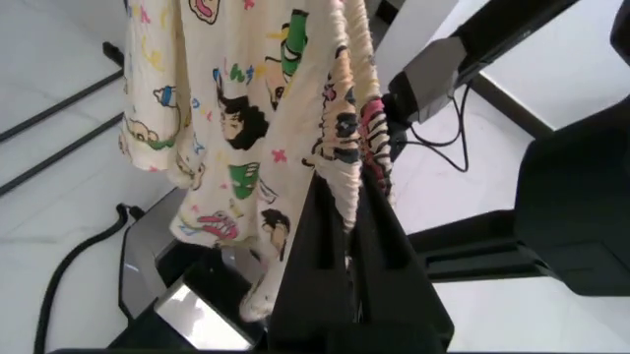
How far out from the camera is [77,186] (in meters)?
0.934

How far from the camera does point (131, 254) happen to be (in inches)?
26.59

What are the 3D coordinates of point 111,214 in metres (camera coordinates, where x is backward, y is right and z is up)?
(-0.929, -0.592, -0.104)

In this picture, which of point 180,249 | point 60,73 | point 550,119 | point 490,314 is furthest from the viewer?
point 550,119

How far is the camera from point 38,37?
109.4 cm

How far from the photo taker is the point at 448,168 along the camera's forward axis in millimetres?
1675

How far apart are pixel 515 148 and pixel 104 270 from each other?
88.49 inches

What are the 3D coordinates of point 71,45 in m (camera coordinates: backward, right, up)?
(-1.117, -0.859, 0.477)

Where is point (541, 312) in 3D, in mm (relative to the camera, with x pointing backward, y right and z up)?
(-1480, 1071, -623)

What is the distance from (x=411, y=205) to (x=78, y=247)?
1.311m

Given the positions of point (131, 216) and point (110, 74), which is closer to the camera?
point (131, 216)

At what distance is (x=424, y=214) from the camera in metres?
1.560

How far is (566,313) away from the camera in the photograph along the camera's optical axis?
1536 millimetres

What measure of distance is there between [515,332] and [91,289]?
5.301 ft

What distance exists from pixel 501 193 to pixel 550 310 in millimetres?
631

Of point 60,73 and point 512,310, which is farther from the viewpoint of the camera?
point 512,310

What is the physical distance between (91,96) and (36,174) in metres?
0.303

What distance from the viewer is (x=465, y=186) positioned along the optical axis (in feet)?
5.700

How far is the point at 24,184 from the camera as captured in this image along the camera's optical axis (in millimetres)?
894

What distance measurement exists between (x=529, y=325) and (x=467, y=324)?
374mm

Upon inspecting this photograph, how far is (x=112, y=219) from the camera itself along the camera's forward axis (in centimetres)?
92.5

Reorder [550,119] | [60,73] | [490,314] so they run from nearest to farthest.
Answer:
[60,73] < [490,314] < [550,119]
